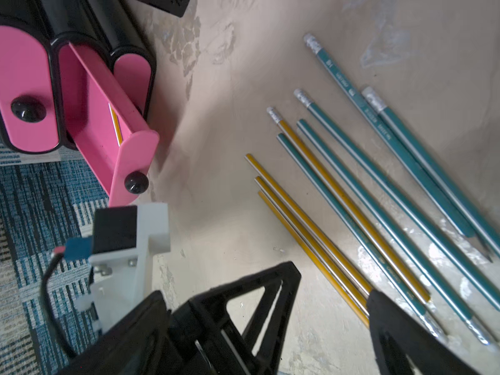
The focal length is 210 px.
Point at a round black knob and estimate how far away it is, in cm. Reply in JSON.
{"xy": [29, 110], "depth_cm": 27.0}
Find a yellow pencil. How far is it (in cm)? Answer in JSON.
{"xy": [398, 264], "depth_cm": 15.2}
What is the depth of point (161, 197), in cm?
43.4
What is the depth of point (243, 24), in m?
0.210
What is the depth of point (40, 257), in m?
0.591
